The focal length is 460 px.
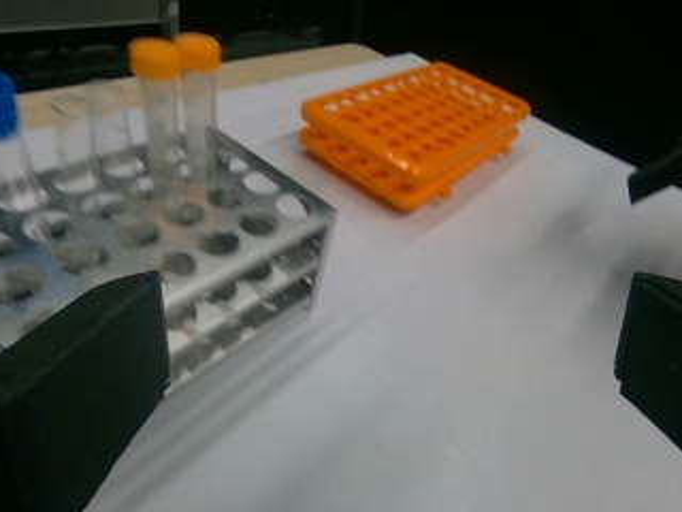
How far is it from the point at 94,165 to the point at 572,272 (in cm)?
34.1

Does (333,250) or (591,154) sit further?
(591,154)

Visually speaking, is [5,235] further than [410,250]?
No

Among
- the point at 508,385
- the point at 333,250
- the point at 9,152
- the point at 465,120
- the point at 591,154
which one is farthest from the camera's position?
the point at 591,154

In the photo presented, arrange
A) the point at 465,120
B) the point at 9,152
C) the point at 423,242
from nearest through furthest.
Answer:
the point at 9,152, the point at 423,242, the point at 465,120

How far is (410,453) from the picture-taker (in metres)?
0.23

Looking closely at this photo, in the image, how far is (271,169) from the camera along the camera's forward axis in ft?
0.82

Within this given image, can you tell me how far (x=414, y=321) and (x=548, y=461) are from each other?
0.11 meters

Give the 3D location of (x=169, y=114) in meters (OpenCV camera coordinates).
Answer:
(-0.081, -0.067, 0.220)

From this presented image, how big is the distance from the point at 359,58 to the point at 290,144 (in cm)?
37.8

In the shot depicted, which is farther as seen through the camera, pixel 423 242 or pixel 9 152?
pixel 423 242

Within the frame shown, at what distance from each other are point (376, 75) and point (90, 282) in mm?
492

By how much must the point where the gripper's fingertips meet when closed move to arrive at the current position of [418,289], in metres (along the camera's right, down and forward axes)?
(0.041, 0.015, 0.203)

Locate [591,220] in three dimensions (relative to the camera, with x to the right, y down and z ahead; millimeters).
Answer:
(238, -33, 433)

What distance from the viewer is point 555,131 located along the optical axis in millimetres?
572

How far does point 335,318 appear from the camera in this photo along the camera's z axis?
282 mm

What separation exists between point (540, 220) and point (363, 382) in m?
0.25

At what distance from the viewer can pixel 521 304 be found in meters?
0.33

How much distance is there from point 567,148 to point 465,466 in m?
0.44

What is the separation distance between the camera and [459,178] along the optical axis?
418 mm

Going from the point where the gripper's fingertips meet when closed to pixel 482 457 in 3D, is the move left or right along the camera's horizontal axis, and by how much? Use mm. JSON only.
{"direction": "right", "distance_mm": 61}

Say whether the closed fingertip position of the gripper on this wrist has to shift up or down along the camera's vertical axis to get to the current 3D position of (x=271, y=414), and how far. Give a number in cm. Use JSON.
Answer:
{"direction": "down", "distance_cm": 7.1}

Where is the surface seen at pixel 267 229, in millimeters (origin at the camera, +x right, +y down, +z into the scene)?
(-35, -13, 222)

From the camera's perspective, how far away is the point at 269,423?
0.23m

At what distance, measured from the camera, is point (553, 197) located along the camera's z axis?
0.45m

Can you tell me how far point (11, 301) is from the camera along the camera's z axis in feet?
0.53

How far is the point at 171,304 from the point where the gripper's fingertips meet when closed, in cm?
9.8
